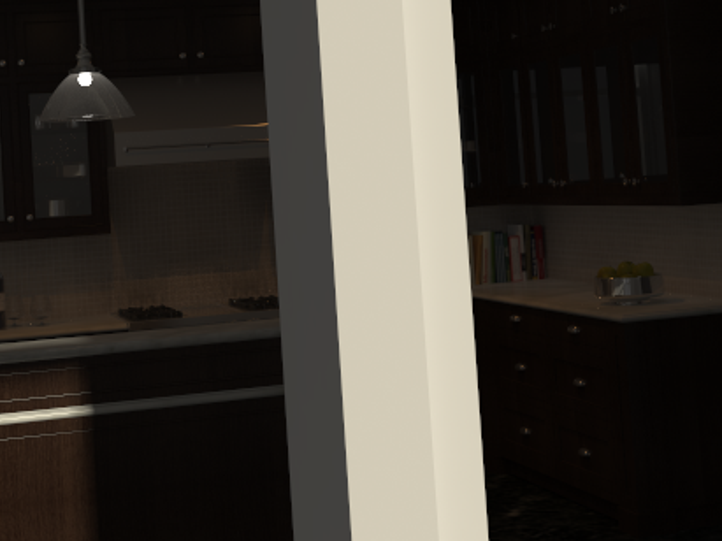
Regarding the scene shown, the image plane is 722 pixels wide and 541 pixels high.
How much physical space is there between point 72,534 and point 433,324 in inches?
154

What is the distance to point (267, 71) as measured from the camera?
1.21 metres

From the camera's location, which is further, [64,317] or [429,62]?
[64,317]

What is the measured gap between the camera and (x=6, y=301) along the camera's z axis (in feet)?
25.6

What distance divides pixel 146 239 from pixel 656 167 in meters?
2.83

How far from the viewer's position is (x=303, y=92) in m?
1.12

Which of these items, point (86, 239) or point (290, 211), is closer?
point (290, 211)

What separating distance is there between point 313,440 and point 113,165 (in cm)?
662

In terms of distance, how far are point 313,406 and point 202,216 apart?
7208 mm

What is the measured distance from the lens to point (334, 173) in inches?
42.5

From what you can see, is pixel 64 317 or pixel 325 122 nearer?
pixel 325 122

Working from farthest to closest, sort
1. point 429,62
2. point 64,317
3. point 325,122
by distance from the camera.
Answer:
point 64,317 → point 429,62 → point 325,122

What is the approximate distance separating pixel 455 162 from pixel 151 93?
6768 millimetres

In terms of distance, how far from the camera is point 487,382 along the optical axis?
810cm

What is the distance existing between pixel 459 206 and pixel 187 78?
6882 millimetres

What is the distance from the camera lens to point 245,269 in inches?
330

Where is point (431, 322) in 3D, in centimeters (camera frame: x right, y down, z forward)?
(5, 4, 118)

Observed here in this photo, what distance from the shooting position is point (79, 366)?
487 cm

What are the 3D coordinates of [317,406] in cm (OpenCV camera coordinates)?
(-3, 10, 115)

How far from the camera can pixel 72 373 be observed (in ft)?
16.0

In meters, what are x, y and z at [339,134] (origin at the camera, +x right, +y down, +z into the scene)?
(-0.01, -0.10, 1.08)

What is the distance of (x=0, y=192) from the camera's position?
303 inches

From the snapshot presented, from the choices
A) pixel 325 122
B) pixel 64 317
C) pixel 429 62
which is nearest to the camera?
pixel 325 122
